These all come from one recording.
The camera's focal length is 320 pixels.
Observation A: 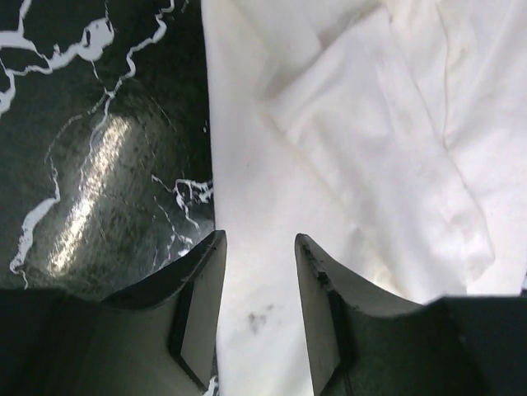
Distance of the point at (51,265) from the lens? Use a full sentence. The image puts the point at (51,265) at a depth of 17.6 cm.
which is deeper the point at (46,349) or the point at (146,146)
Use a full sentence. Seen from the camera, of the point at (46,349) and the point at (146,146) the further one is the point at (146,146).
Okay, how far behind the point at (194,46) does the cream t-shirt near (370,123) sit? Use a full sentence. The front-to-back separation from the point at (194,46) back to the cream t-shirt near (370,123) is 3.1 cm.
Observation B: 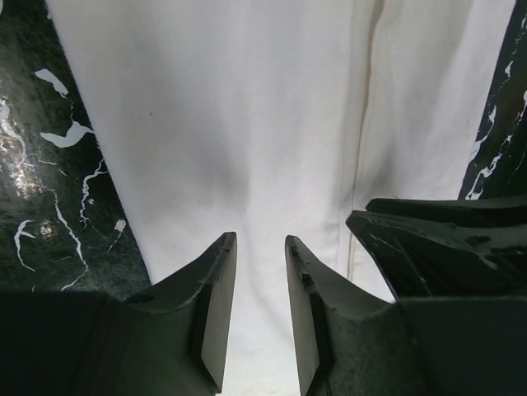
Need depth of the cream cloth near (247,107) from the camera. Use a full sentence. The cream cloth near (247,107) sits 15.4 cm from the camera.
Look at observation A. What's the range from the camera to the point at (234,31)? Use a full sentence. The point at (234,31) appears at a camera distance of 16.0 cm.
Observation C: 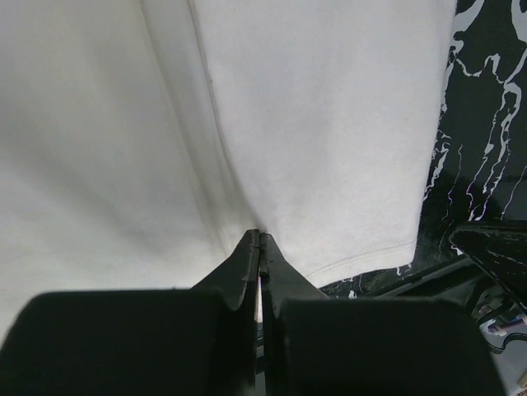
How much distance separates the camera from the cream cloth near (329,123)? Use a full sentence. The estimated depth of the cream cloth near (329,123) from the camera is 14.5 cm.
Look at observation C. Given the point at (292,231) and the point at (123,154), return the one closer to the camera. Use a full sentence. Comparing the point at (292,231) with the point at (123,154), the nearer to the camera is the point at (123,154).
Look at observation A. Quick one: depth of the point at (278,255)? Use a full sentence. Judging by eye, the point at (278,255) is 20.3 cm from the camera.
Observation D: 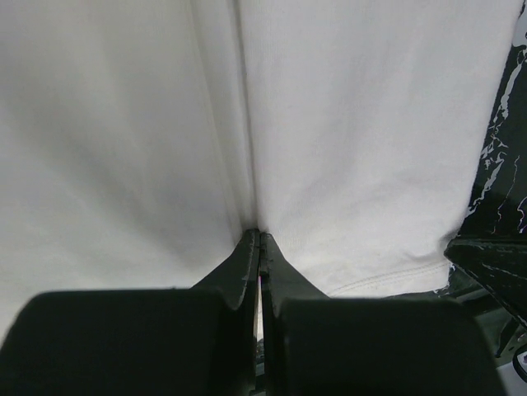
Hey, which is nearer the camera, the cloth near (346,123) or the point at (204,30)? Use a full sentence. Between the cloth near (346,123) and the point at (204,30), the one that comes first in depth is the point at (204,30).
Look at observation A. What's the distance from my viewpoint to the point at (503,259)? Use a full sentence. The depth at the point at (503,259) is 23.9 cm.
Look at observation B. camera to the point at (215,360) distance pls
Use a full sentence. The depth of the point at (215,360) is 9.0 cm.
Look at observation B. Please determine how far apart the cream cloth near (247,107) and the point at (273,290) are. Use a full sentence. The distance of the cream cloth near (247,107) from the point at (273,290) is about 13.5 cm.
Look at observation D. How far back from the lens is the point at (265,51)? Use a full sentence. The point at (265,51) appears at a camera distance of 10.7 cm.
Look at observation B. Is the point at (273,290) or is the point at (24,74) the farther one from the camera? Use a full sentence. Between the point at (273,290) and the point at (24,74), the object deeper in the scene is the point at (273,290).
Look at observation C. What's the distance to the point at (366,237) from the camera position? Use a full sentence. The point at (366,237) sits 19.3 cm from the camera.
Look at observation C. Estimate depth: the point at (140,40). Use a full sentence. The image puts the point at (140,40) at a depth of 10.5 cm.
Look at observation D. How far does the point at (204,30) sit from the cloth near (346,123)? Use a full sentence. The 3D distance between the cloth near (346,123) and the point at (204,30) comes to 6.4 cm.
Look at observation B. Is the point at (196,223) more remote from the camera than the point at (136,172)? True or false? True.
